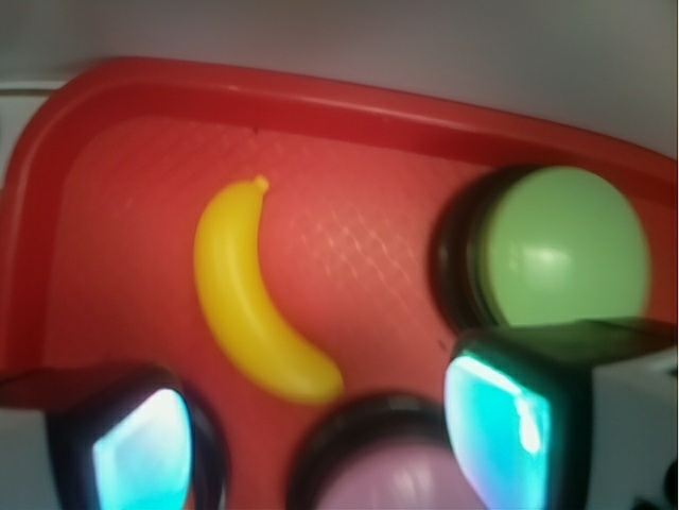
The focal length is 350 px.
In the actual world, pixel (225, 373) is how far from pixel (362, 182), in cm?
roughly 9.8 centimetres
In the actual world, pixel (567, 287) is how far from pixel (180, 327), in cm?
roughly 14.8 centimetres
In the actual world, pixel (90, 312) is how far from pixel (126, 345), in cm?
roughly 2.0 centimetres
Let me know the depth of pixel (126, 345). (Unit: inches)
roughly 5.4 inches
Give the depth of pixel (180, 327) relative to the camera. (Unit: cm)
roughly 14.0 centimetres
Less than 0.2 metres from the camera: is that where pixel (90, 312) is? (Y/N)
Y
